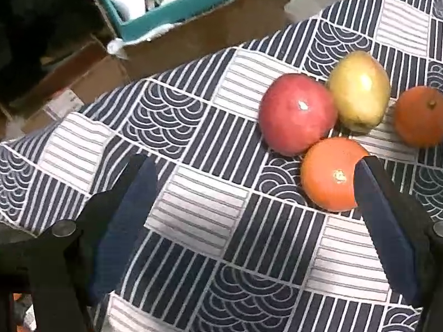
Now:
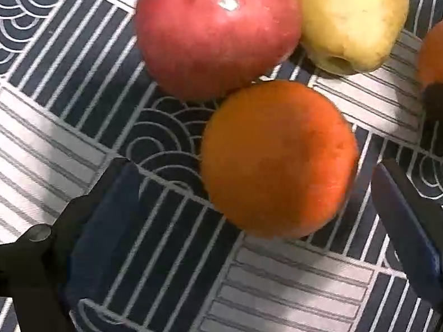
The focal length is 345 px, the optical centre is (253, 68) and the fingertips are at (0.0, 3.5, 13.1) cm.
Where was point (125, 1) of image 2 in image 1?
[242, 113]
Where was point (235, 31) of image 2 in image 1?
[310, 119]
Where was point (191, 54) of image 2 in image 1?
[292, 132]
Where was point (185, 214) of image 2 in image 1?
[294, 214]
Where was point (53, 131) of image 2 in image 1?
[216, 184]
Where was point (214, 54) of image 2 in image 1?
[302, 131]
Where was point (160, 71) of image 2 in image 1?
[277, 143]
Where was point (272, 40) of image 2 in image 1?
[326, 120]
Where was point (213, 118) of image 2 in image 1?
[304, 161]
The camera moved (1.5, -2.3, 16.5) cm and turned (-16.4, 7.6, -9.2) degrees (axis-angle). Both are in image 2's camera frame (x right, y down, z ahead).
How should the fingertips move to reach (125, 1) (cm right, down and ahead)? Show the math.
In image 1: (242, 113)
Lens distortion: too large to triangulate
Depth by eye ≈ 18.3 cm
Right of the camera ≈ -7.2 cm
Down from the camera ≈ -3.7 cm
Offset = (right, down, depth) − fingertips = (-7.2, -3.7, 18.3) − (0.0, 3.5, 13.1) = (-7.2, -7.2, 5.2) cm
Between the fingers? no
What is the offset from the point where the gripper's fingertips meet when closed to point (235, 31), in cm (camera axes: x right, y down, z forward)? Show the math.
In image 1: (310, 119)
Lens distortion: too large to triangulate
Depth by eye ≈ 12.1 cm
Right of the camera = (x − centre x) × depth ÷ focal length = (235 − 253) × 12.1 ÷ 345 = -0.6 cm
Down from the camera = (y − centre y) × depth ÷ focal length = (31 − 68) × 12.1 ÷ 345 = -1.3 cm
Offset = (right, down, depth) − fingertips = (-0.6, -1.3, 12.1) − (0.0, 3.5, 13.1) = (-0.6, -4.8, -1.0) cm
Between the fingers? no
